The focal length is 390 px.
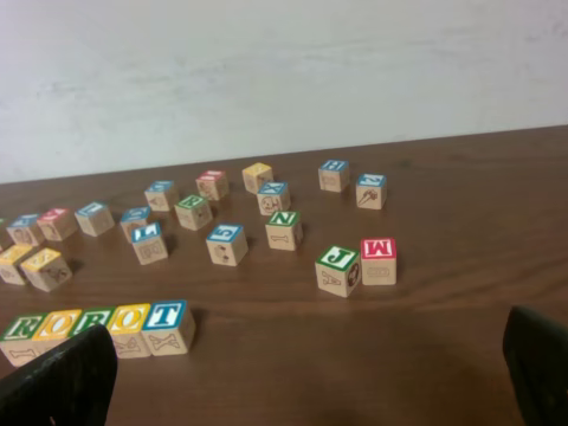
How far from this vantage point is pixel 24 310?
38.6 centimetres

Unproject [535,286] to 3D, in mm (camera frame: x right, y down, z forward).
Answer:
(209, 61, 310)

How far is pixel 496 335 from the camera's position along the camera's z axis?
277 mm

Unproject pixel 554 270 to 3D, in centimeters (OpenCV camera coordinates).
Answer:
(23.4, 5.0, 32.1)

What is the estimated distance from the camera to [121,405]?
0.280m

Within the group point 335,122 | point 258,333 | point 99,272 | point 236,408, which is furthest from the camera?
point 335,122

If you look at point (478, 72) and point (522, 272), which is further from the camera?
point (478, 72)

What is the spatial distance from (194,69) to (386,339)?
18.26 inches

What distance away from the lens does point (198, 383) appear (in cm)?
28.4

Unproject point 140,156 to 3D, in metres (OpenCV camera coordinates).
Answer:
(-0.240, -0.094, 0.651)

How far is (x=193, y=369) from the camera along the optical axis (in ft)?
0.972

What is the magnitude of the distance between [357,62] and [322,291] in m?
0.354

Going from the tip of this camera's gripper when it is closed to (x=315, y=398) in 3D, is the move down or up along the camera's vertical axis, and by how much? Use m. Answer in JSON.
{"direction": "down", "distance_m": 0.091}

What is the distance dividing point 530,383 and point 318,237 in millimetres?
336

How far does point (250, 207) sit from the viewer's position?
1.610 feet

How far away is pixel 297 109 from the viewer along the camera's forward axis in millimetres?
585

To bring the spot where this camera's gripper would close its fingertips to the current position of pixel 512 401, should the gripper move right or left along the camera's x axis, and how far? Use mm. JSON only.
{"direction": "right", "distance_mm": 141}

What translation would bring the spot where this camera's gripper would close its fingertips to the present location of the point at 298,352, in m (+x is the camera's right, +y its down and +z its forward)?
(0.008, 0.072, 0.199)

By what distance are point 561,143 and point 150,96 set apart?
0.600 metres

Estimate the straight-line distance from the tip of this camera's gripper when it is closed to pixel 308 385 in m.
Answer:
0.195

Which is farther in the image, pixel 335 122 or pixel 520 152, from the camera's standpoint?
pixel 335 122

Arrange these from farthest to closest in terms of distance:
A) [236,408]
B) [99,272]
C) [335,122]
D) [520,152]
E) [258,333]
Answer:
[335,122], [520,152], [99,272], [258,333], [236,408]

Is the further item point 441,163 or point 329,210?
point 441,163

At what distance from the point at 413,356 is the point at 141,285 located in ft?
0.874

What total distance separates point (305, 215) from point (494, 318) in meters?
0.228

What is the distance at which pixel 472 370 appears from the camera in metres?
0.257

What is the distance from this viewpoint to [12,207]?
1.974 ft
